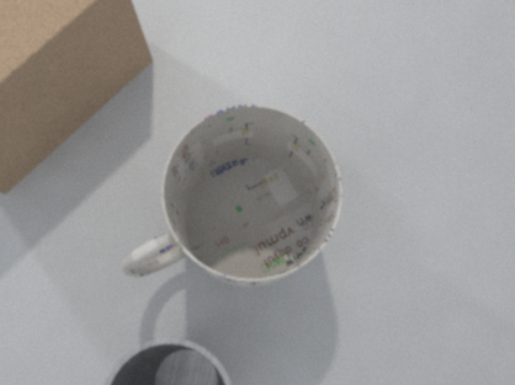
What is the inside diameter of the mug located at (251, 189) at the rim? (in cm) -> 9.6 centimeters
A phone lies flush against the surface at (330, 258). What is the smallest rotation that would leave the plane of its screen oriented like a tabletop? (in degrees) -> 0 degrees
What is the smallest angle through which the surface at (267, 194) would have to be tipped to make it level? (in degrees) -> 0 degrees
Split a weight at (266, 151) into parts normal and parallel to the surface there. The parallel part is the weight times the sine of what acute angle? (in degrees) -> 89 degrees
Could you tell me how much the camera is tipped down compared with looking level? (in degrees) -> 79 degrees
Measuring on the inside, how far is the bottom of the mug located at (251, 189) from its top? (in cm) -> 11.5 centimeters
